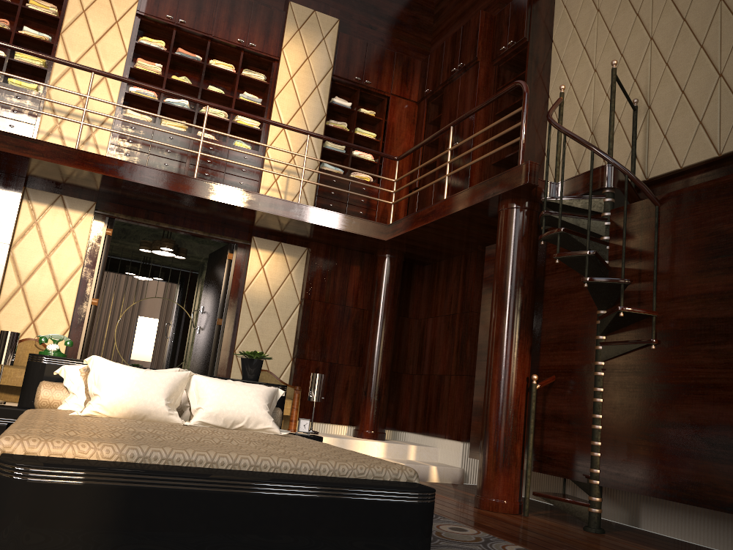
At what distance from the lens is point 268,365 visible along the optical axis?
651 centimetres

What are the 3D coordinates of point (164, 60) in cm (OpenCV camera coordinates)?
(-212, -225, 682)

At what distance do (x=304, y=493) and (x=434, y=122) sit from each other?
239 inches

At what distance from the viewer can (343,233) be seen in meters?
6.35

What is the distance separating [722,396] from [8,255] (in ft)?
18.2

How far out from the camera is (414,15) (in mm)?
8281

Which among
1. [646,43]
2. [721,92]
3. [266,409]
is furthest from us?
[646,43]

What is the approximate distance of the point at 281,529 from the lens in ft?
6.54

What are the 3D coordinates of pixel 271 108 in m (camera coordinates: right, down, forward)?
(-1.02, -1.79, 6.96)

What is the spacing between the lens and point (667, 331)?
12.3ft

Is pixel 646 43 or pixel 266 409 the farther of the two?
pixel 646 43

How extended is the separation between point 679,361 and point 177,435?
107 inches

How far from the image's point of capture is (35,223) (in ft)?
19.0

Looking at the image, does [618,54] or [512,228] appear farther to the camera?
[618,54]

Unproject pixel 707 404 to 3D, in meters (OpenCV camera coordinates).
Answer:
(1.81, 0.69, 3.43)

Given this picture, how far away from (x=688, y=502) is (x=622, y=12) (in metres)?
3.99

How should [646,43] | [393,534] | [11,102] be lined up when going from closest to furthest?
[393,534] < [646,43] < [11,102]

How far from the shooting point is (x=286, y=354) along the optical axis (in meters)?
6.60

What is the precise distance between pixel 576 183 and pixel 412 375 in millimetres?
3163

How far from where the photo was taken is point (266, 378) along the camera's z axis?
635 centimetres

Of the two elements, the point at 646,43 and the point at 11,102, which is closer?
the point at 646,43

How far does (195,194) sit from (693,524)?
14.7 ft

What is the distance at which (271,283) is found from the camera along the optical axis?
663 centimetres
